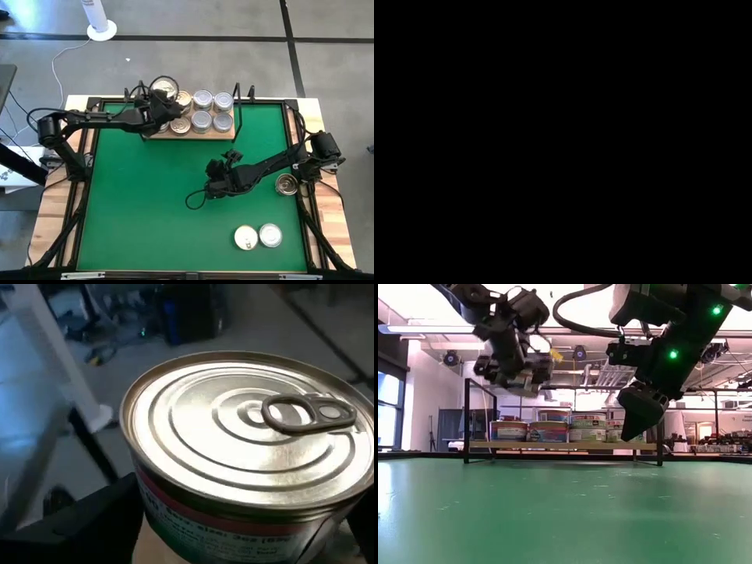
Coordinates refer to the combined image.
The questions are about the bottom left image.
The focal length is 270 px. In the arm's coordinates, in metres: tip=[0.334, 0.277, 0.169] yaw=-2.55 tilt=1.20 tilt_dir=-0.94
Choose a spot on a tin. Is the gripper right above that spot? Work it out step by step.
Tin: pixel (256, 465)
Where the gripper would land: (245, 485)
Error right in the image: about 0.004 m
Error up in the image: about -0.017 m (as if seen from straight overhead; perspective puts the point's pixel above the landing spot)
Image right, in the arm's axes = (cos(yaw), sin(yaw)) = (cos(-2.55), sin(-2.55)) = (-0.830, -0.558)
Image up, in the arm's axes = (-sin(yaw), cos(yaw)) = (0.558, -0.830)
Move = error right * image right + error up * image up = 0.004 * (-0.830, -0.558) + (-0.017) * (0.558, -0.830) = (-0.013, 0.012) m
New position = tip + move = (0.334, 0.277) + (-0.013, 0.012) = (0.321, 0.289) m
Distance to move = sqrt((-0.013)^2 + 0.012^2) = 0.018 m
Lined up (within 0.02 m)? 0.018 < 0.02, so yes
